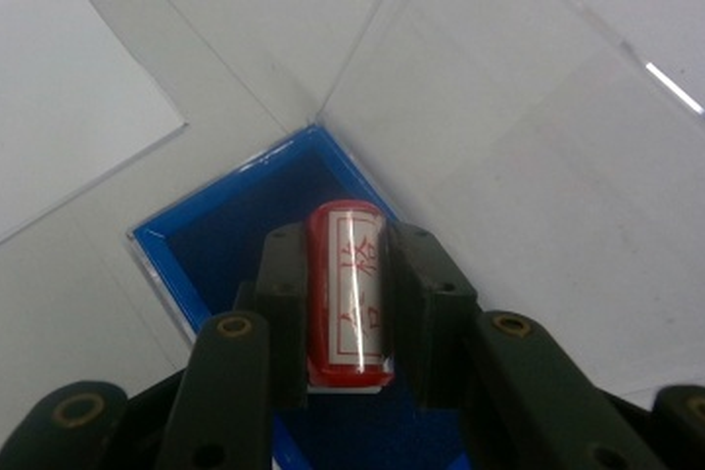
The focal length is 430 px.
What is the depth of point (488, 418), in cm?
6.7
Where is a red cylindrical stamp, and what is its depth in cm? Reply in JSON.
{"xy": [347, 365], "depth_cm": 8.9}
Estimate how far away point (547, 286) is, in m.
0.170
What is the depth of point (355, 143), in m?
0.186
